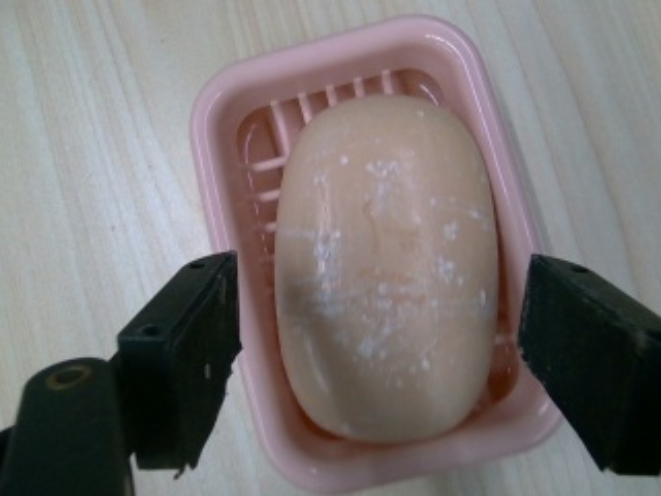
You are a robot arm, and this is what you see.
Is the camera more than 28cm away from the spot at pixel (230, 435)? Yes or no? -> no
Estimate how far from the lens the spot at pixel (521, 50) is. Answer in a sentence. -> I'd say 15.3cm.
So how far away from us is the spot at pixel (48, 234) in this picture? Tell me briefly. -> Depth: 16.3cm.
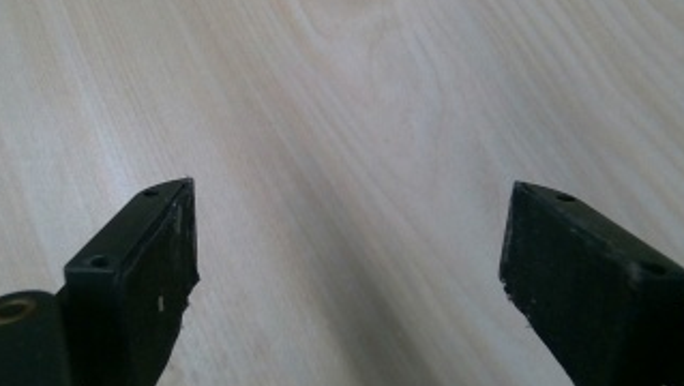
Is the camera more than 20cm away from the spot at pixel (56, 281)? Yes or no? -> no
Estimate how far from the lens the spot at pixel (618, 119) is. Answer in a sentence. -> I'd say 16.4cm.
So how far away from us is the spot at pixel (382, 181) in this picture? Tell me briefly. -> Depth: 16.1cm.
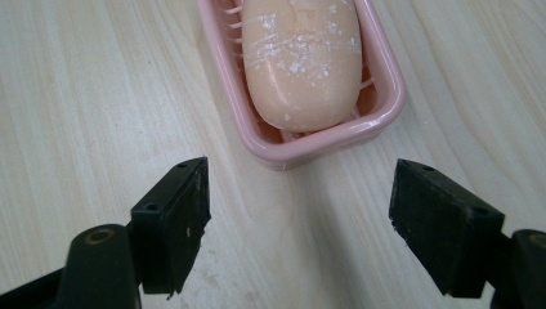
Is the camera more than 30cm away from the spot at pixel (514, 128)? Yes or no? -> no
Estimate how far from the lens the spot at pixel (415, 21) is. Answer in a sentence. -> I'd say 16.9cm.
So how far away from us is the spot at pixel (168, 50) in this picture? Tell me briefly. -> Depth: 18.0cm.
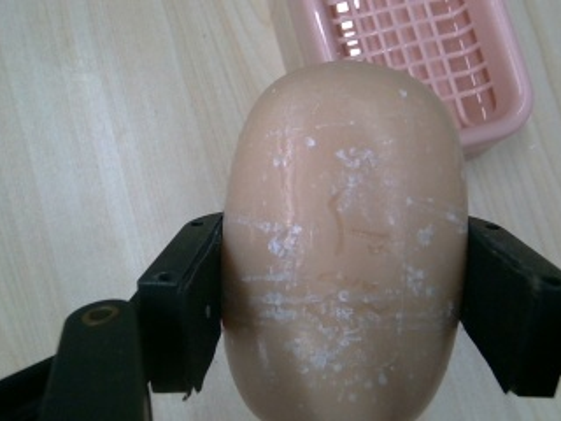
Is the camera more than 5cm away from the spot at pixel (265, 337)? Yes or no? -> yes
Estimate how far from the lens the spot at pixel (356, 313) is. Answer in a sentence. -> I'd say 7.0cm.
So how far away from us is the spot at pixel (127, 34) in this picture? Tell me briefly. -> Depth: 19.5cm.
